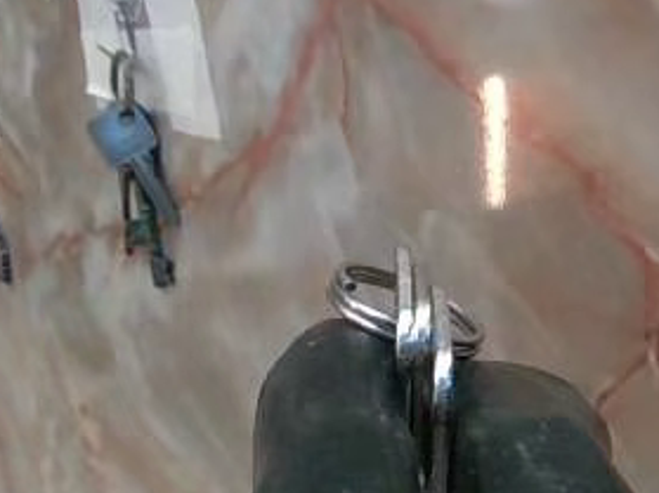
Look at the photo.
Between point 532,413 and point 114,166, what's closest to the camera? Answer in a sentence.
Looking at point 532,413 and point 114,166, what sits nearer the lens is point 532,413.

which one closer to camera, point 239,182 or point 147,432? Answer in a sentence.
Of point 239,182 and point 147,432, the shallower in depth is point 239,182.

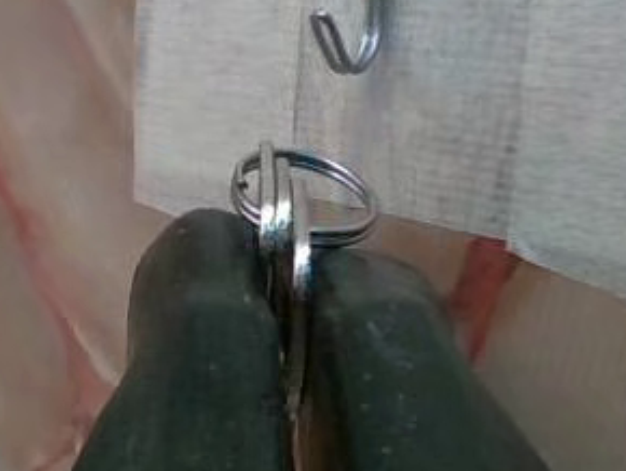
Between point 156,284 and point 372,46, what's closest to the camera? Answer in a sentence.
Looking at point 156,284 and point 372,46, what sits nearer the lens is point 156,284.

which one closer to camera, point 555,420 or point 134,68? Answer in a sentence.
Of point 555,420 and point 134,68, the shallower in depth is point 555,420.

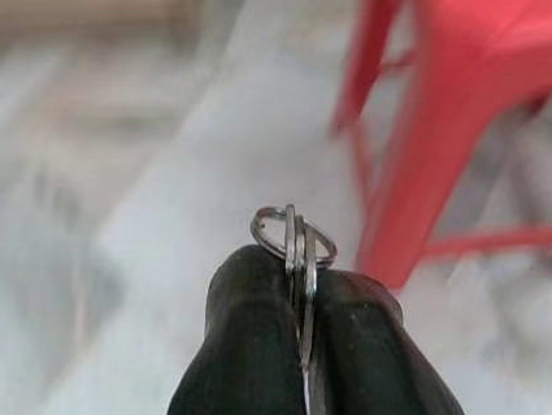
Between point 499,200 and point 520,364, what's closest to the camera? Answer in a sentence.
Looking at point 499,200 and point 520,364, what sits nearer the lens is point 520,364.

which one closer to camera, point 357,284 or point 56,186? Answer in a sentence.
Of point 357,284 and point 56,186, the shallower in depth is point 357,284.

